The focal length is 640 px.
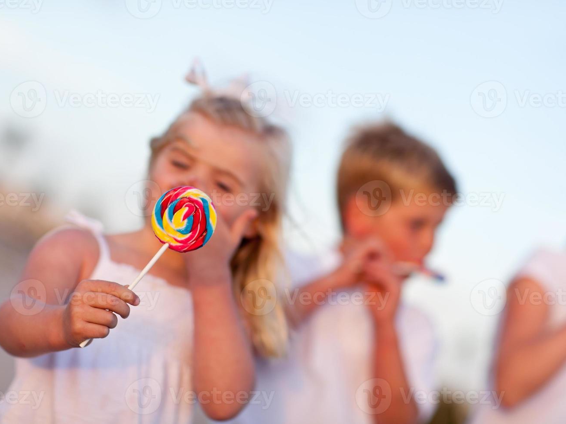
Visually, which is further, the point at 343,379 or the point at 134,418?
the point at 343,379

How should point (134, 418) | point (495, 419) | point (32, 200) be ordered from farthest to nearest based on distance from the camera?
point (32, 200) → point (495, 419) → point (134, 418)

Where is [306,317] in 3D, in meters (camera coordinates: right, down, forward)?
(0.08, 0.37, 2.25)

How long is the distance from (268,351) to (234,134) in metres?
0.65

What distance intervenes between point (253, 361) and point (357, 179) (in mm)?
908

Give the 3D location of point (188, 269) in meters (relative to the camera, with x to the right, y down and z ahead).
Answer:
(-0.25, 0.15, 1.71)

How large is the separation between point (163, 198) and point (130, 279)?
0.35 meters

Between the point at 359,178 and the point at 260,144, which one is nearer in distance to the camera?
the point at 260,144

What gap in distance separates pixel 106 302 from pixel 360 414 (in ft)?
4.20

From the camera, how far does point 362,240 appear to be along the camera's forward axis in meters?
2.39

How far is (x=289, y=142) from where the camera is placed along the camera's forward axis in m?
2.03

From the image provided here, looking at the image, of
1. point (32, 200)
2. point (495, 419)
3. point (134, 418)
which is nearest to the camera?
point (134, 418)

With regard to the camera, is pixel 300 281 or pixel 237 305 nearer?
pixel 237 305

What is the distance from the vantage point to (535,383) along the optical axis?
2.01 meters

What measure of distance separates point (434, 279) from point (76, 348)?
124cm

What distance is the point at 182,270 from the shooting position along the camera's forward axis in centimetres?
181

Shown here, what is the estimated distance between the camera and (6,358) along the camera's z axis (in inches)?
136

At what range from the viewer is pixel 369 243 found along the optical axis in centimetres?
229

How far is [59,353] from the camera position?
63.5 inches

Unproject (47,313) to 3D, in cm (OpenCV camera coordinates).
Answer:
(-50, 21, 137)

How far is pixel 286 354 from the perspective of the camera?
6.69ft

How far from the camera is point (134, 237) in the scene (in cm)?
180

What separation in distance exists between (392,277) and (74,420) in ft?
3.78
